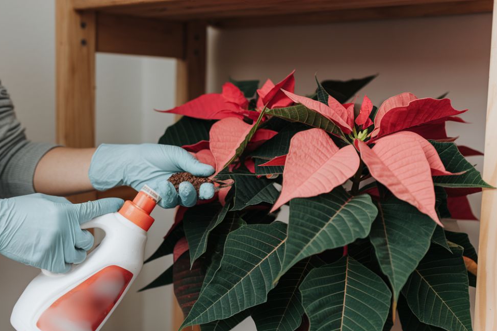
From the lens, the red bract at <415, 116> is about 99.2 cm away.
Of the green leaf at <345, 317> and the wooden post at <184, 94>, the one nearer the lens is the green leaf.
To grasp the orange spray nozzle, the gripper must open about 4.1 cm.
